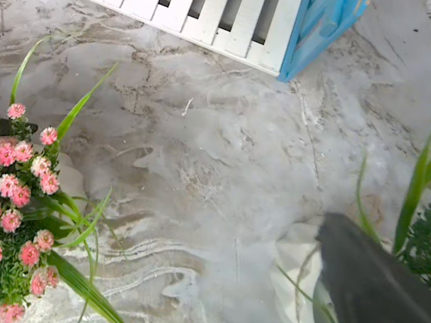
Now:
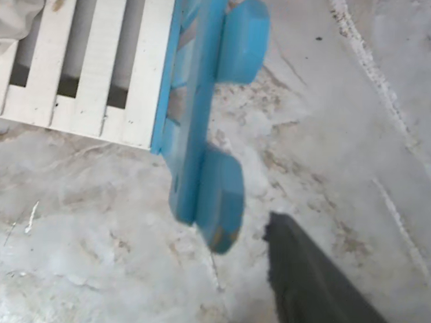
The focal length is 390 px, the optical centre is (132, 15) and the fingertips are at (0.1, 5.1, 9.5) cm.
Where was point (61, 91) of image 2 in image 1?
[221, 26]
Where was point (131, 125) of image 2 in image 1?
[268, 55]
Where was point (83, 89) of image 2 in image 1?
[236, 28]
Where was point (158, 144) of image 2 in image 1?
[285, 70]
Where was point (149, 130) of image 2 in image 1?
[280, 60]
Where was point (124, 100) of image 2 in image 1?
[264, 40]
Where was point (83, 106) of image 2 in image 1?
[236, 36]
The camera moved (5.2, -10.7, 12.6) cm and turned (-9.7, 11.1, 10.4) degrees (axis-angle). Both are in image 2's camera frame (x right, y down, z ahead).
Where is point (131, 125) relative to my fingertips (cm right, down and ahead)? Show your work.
In image 1: (268, 55)
Lens distortion: small
Without the rotation = (268, 55) rotated by (9.7, -11.1, -10.4) degrees = (187, -29)
Parallax in y = -29 - 125 = -154 px
Pixels from centre = -29 - 15 = -44 px
Depth = (focal length · move down - pixels from centre · move ahead) / parallax = (390 · (-10.7) - (-44) · 12.6) / (-154) = (-4173 - (-554.4)) / (-154) = -3618.6 / (-154) = 23.5 cm
Right of the camera ≈ 0.0 cm
Down from the camera ≈ 6.2 cm
Offset = (right, down, depth) - fingertips = (0.0, 6.2, 23.5) - (0.1, 5.1, 9.5) = (-0.1, 1.1, 14.0) cm
If I closed now, would that point be between the fingertips? no
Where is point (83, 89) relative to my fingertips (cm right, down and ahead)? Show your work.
In image 1: (236, 28)
Lens distortion: small
Without the rotation = (236, 28) rotated by (9.7, -11.1, -10.4) degrees = (154, -50)
Parallax in y = -50 - 89 = -139 px
Pixels from centre = -50 - 15 = -65 px
Depth = (focal length · move down - pixels from centre · move ahead) / parallax = (390 · (-10.7) - (-65) · 12.6) / (-139) = (-4173 - (-819)) / (-139) = -3354 / (-139) = 24.1 cm
Right of the camera ≈ -3.0 cm
Down from the camera ≈ 4.3 cm
Offset = (right, down, depth) - fingertips = (-3.0, 4.3, 24.1) - (0.1, 5.1, 9.5) = (-3.1, -0.8, 14.6) cm
If I closed now, would that point be between the fingertips? no
